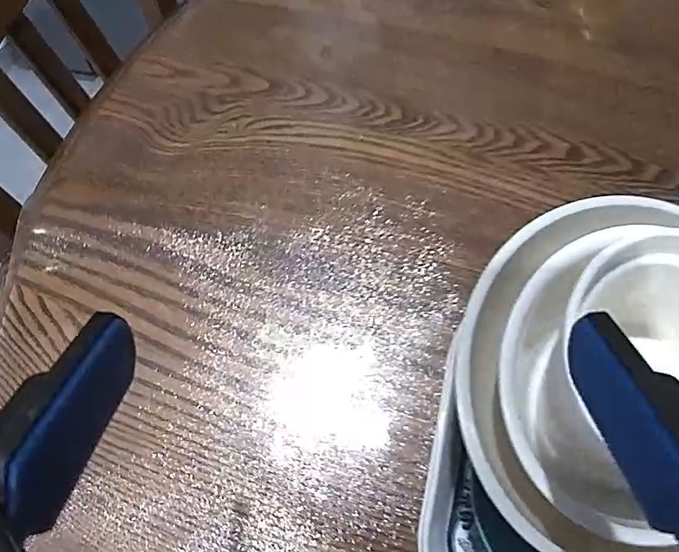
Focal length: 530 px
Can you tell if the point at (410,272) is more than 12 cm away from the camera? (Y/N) Y
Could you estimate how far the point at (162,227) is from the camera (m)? 0.265
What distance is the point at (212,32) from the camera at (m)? 0.343
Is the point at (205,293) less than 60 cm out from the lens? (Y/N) Y
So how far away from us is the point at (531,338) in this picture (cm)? 15.8
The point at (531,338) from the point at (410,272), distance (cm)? 9.7
